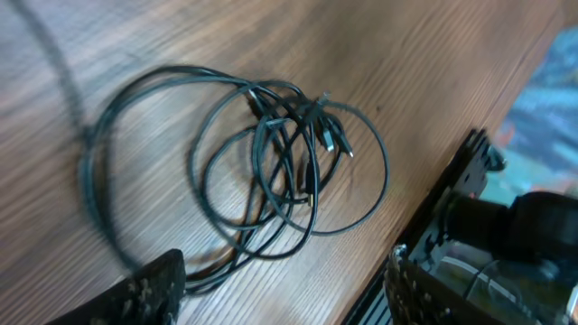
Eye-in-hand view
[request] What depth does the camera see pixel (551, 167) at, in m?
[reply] approx. 0.905 metres
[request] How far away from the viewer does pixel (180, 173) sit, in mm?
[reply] approx. 224 millimetres
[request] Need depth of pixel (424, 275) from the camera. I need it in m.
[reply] approx. 0.076 metres
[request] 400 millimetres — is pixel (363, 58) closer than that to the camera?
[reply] yes
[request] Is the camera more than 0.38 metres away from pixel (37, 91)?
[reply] no
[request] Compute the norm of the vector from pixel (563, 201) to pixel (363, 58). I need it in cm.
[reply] approx. 24.5 centimetres
